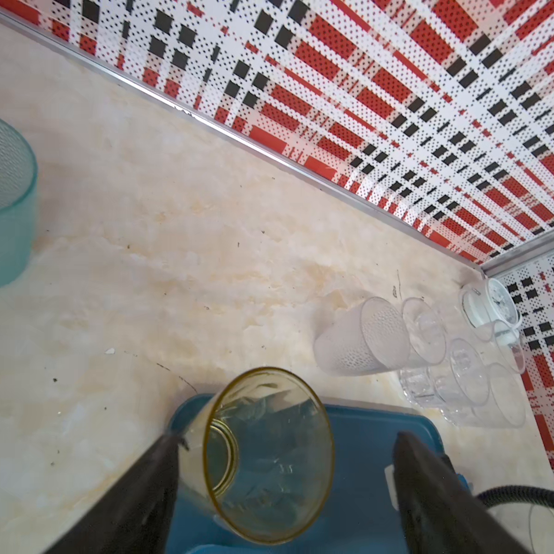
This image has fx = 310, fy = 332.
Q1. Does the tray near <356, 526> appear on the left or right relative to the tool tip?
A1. The answer is right.

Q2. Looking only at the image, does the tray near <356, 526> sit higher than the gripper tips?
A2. No.

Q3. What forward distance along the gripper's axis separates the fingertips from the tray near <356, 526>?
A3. 12.1 centimetres along the approach axis.

